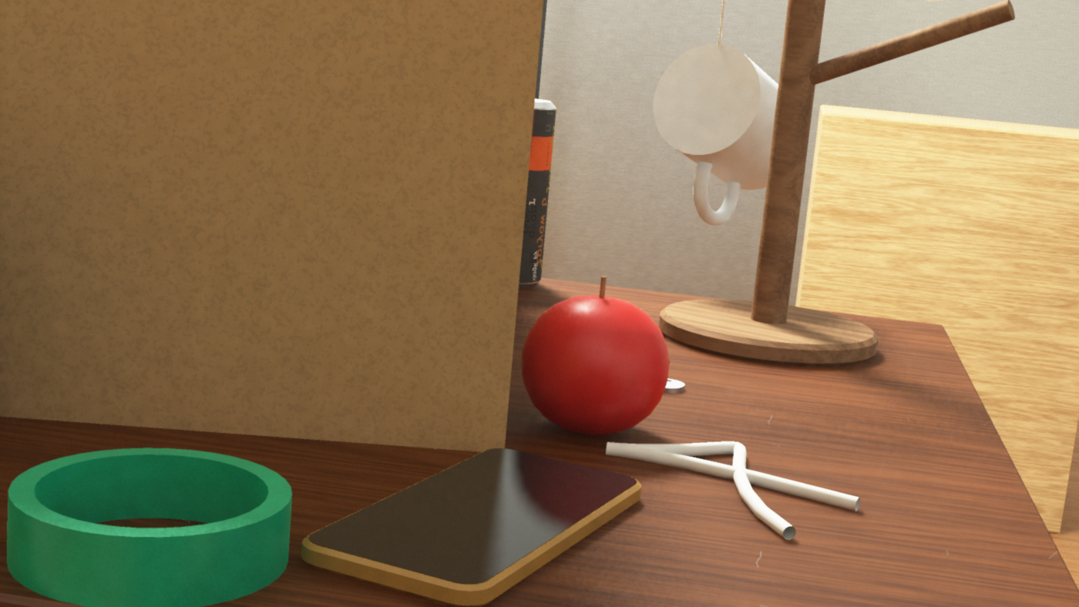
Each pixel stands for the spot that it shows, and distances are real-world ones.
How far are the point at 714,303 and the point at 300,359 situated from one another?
1.349ft

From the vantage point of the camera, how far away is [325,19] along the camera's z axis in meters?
0.610

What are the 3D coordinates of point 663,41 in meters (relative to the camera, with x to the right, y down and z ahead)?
(0.357, -0.755, 4.222)

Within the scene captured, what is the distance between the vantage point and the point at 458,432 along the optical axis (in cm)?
64.6

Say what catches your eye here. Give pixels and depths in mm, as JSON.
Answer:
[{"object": "mug", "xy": [718, 121], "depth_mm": 991}]

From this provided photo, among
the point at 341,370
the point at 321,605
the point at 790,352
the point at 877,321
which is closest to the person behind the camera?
the point at 321,605

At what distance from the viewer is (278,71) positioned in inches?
24.14

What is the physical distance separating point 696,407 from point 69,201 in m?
0.328

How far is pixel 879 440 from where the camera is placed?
2.383 feet

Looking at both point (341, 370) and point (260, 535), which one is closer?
point (260, 535)

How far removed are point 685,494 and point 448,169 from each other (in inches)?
6.71

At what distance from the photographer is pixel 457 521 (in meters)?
0.531

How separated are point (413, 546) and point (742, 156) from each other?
1.859 ft

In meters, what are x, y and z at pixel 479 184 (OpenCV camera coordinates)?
(-0.026, -0.051, 0.625)

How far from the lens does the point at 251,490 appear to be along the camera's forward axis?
0.517 m

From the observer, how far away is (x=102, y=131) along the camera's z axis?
615 mm

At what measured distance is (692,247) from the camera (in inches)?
172.92

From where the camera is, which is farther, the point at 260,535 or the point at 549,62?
the point at 549,62
